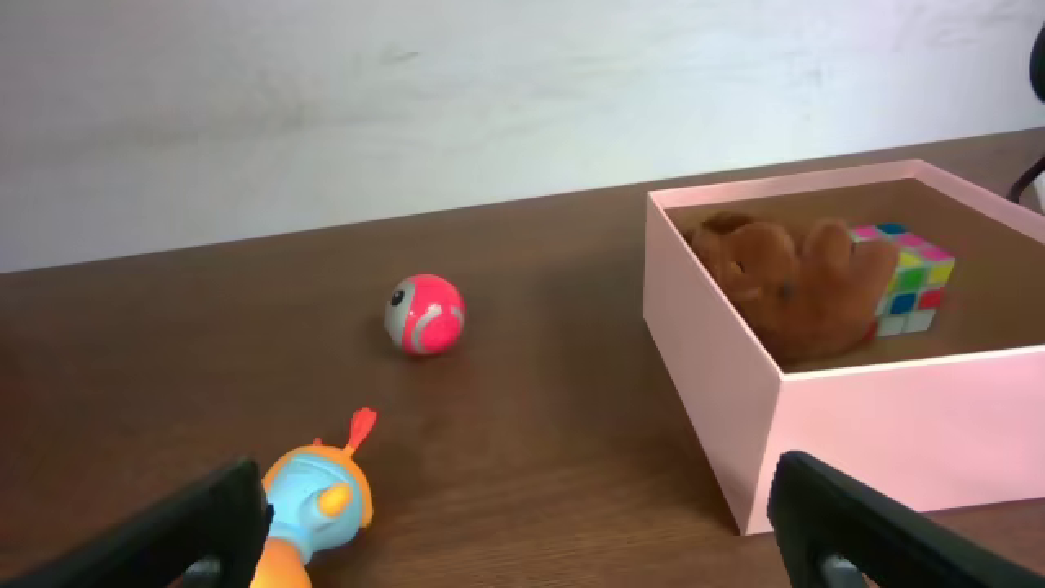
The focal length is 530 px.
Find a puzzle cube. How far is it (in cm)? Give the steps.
Pixel: (911, 299)
Edge pixels: (897, 224), (923, 329)
Size in pixels = √((923 − 897)² + (329 − 224)²) = 108 px
Physical size ≈ 7.3 cm
Depth = focal length × physical size ÷ size in pixels = 530 × 7.3 ÷ 108 = 35.8 cm
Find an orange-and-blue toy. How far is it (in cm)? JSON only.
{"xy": [317, 489], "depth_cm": 24.8}
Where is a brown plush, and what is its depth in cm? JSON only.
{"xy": [804, 280], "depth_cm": 32.1}
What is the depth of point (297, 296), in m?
0.50
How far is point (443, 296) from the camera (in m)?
0.38
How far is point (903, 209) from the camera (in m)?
0.36
